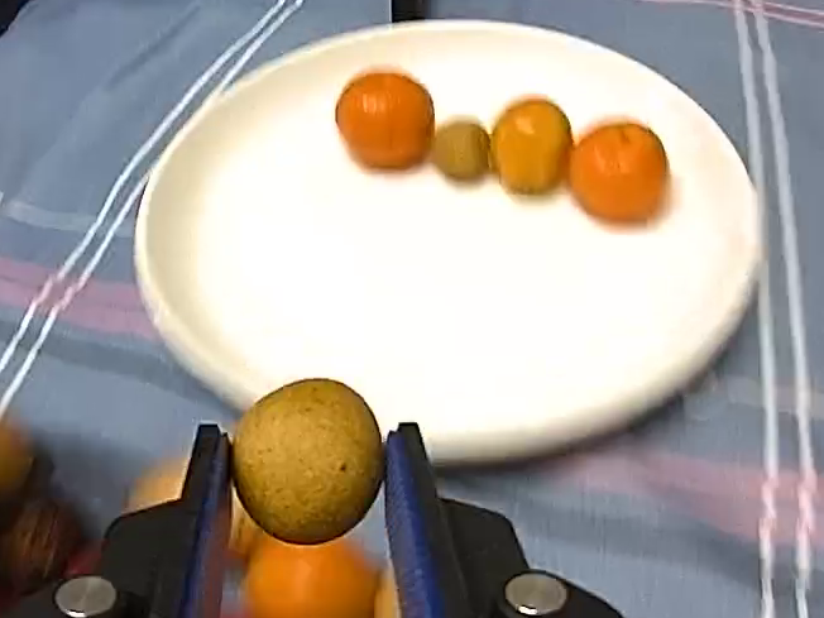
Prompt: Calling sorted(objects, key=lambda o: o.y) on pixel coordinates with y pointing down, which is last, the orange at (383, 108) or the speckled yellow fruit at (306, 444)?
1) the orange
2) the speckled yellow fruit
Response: 2)

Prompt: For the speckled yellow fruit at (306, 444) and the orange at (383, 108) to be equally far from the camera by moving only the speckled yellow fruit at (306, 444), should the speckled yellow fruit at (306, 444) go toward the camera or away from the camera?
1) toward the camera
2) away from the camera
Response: 2)

